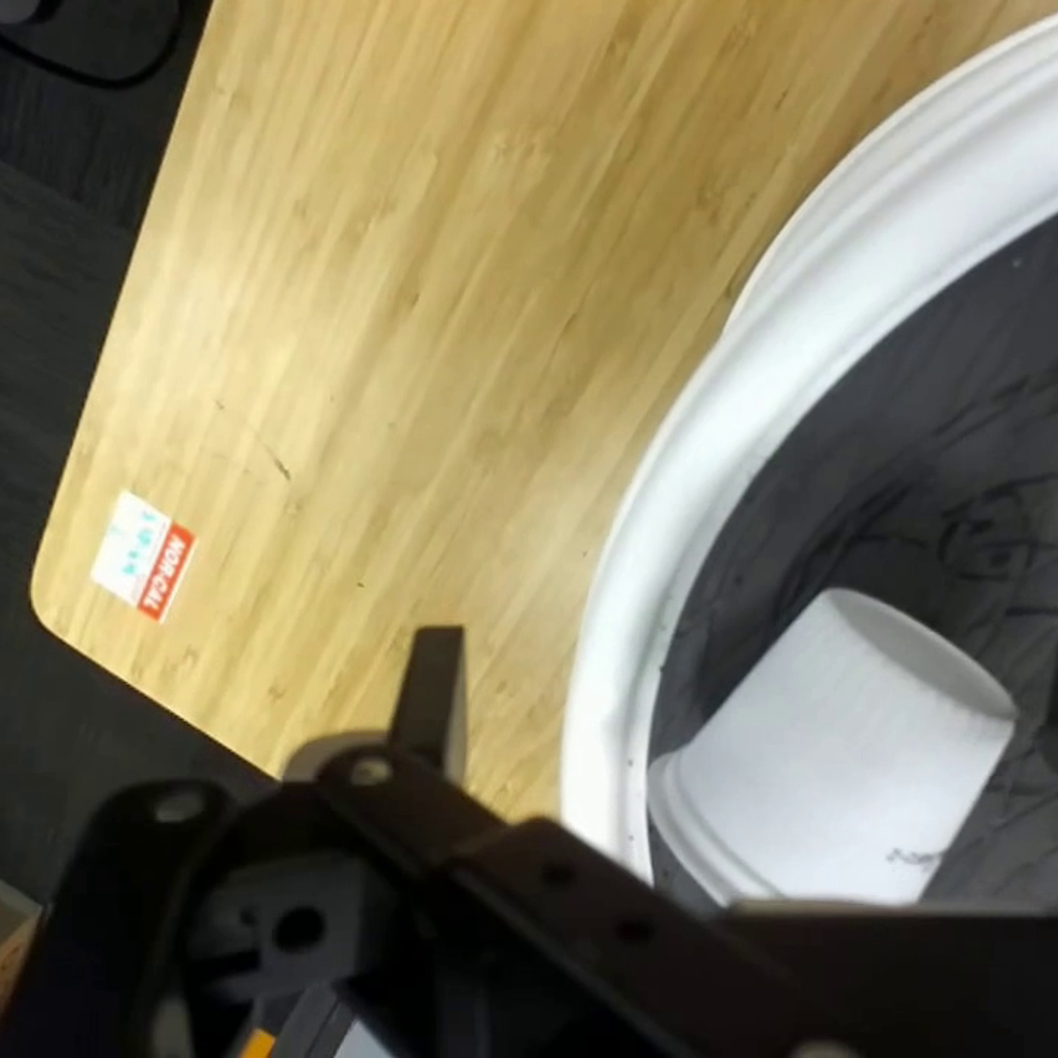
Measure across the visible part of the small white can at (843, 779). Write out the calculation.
True size ≈ 3.9 cm
Edge pixels: (743, 681), (935, 869)
Size in pixels = √((935 − 743)² + (869 − 681)²) = 269 px
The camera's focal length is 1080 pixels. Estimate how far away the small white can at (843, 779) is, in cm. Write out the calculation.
Depth = focal length × true size ÷ size in pixels = 1080 × 3.9 ÷ 269 = 15.7 cm
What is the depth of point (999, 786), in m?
0.193
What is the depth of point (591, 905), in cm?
8.7
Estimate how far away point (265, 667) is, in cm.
45.8
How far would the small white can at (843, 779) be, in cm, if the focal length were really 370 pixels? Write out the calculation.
Depth = focal length × true size ÷ size in pixels = 370 × 3.9 ÷ 269 = 5.4 cm
